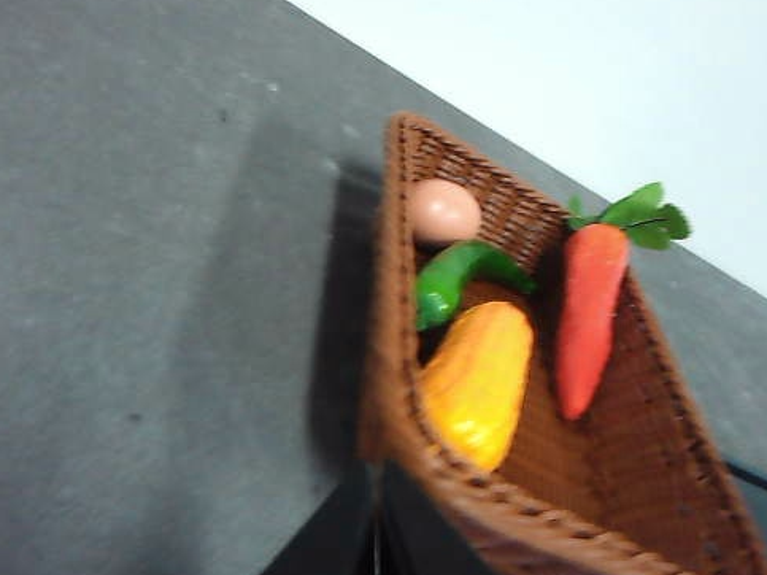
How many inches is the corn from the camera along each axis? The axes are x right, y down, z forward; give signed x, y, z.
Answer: (1.7, 1.2, 11.6)
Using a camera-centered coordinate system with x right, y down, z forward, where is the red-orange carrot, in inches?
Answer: (5.0, 0.1, 17.0)
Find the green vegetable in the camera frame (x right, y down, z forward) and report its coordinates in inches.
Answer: (1.6, -0.6, 15.1)
